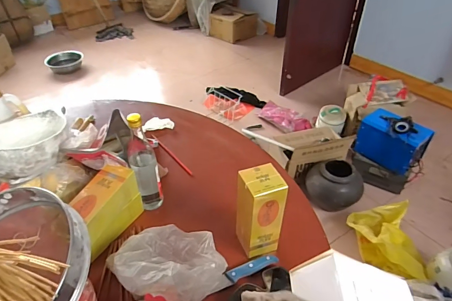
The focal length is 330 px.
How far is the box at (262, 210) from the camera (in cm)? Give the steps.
Opposite edges: (263, 164), (260, 255)
Actual span ≈ 19.2 cm
Span in pixels = sqrt((263 - 260)^2 + (255 - 164)^2) = 91 px
Distance from the camera = focal length * actual span / span in pixels = 330 * 19.2 / 91 = 69.6 cm
